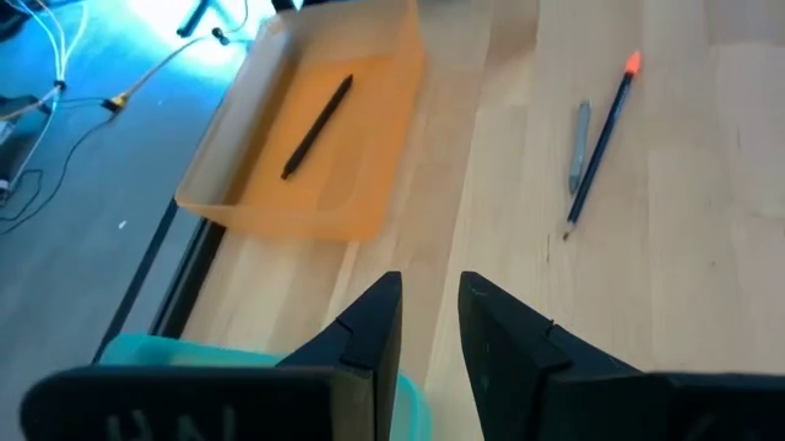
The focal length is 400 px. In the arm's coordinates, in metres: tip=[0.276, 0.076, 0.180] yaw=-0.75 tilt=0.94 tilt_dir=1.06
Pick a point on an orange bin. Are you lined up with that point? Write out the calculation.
Orange bin: pixel (328, 42)
Spot straight below the gripper: (498, 396)
Gap right in the image ≈ -0.143 m
Gap up in the image ≈ 0.390 m
Image right, in the arm's axes = (cos(yaw), sin(yaw)) = (cos(-0.75), sin(-0.75)) = (0.732, -0.682)
Image up, in the arm's axes = (-sin(yaw), cos(yaw)) = (0.682, 0.732)
Move = gap right × image right + gap up × image up = -0.143 × (0.732, -0.682) + 0.390 × (0.682, 0.732) = (0.161, 0.383) m
Target = tip + move = (0.276, 0.076) + (0.161, 0.383) = (0.437, 0.459) m
Length of the move = √(0.161² + 0.383²) = 0.415 m
Lined up (within 0.02 m)? 0.415 ≥ 0.02, so no
